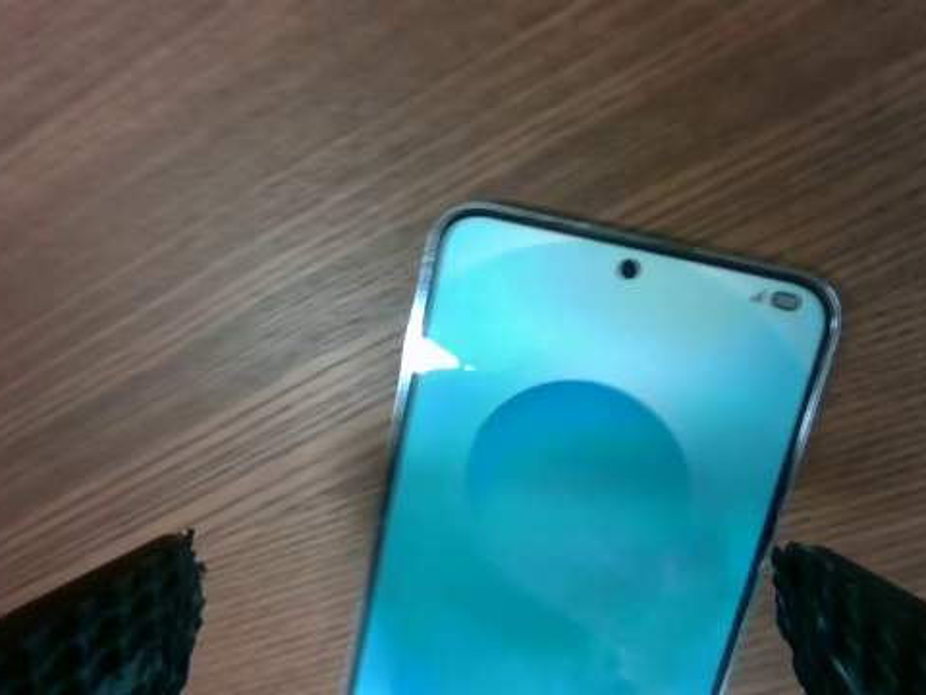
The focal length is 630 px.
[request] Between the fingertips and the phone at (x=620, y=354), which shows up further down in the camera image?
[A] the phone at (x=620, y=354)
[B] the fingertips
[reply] B
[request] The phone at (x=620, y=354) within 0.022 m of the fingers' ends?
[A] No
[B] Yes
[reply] A
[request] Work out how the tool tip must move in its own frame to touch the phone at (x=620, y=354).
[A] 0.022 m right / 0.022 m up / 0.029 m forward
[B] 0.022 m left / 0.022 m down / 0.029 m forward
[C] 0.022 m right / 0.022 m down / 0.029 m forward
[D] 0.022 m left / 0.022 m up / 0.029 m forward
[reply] A
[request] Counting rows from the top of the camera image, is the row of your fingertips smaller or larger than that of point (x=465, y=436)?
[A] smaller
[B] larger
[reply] B
